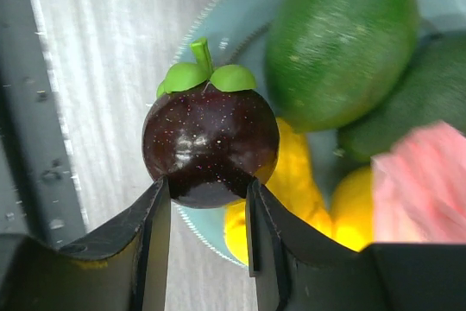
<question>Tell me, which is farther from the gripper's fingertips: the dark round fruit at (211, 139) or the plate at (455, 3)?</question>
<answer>the plate</answer>
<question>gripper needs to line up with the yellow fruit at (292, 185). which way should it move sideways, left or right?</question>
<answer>right</answer>
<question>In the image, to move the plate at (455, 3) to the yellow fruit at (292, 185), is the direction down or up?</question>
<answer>down</answer>
